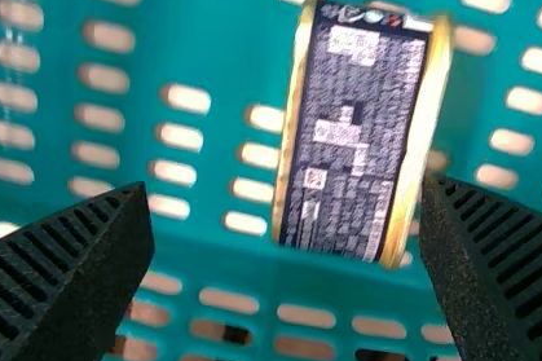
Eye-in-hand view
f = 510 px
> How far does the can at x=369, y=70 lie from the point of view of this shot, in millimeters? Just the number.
168
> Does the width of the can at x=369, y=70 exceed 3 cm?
yes
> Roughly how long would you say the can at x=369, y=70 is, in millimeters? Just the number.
88
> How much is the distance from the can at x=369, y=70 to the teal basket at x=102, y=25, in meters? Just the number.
0.117
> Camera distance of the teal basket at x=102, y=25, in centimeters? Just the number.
20.8
